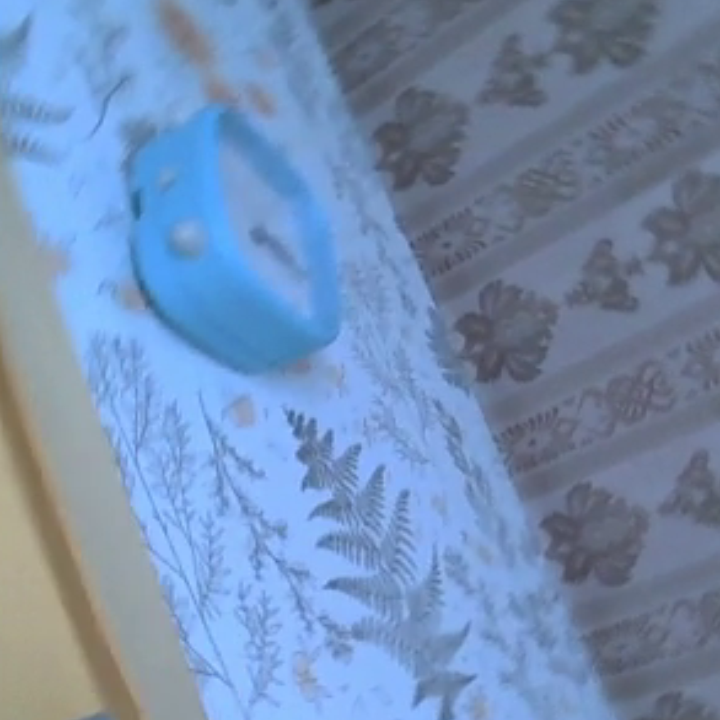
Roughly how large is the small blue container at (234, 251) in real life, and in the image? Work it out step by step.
True span ≈ 9.9 cm
Opposite edges: (167, 132), (293, 363)
Apparent span = √((293 − 167)² + (363 − 132)²) = 263 px
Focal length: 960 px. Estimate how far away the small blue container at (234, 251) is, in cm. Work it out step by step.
Distance from the camera = focal length × true span / apparent span = 960 × 9.9 / 263 = 36.1 cm
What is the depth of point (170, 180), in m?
0.35
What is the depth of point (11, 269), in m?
0.18
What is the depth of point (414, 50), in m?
0.63
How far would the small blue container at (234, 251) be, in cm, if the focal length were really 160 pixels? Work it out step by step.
Distance from the camera = focal length × true span / apparent span = 160 × 9.9 / 263 = 6.0 cm
